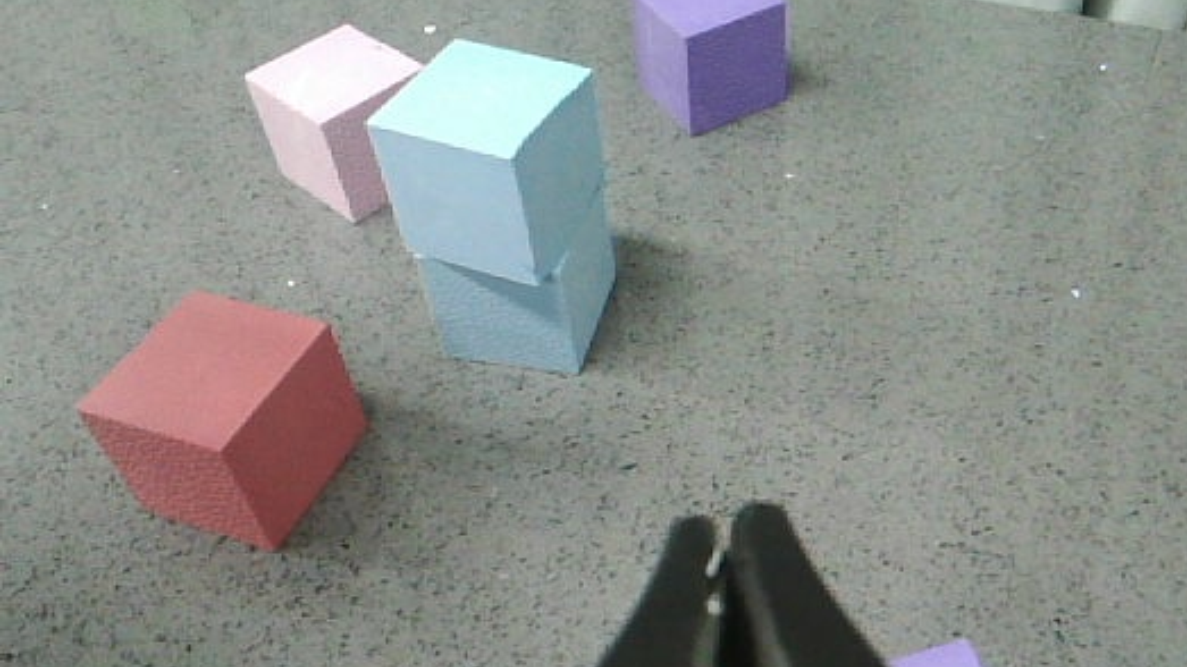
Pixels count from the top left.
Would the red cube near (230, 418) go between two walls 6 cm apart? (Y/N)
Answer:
N
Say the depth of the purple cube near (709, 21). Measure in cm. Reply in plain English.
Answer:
The depth of the purple cube near (709, 21) is 55.2 cm.
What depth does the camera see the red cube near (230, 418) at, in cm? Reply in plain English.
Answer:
From the lens, the red cube near (230, 418) is about 37.8 cm away.
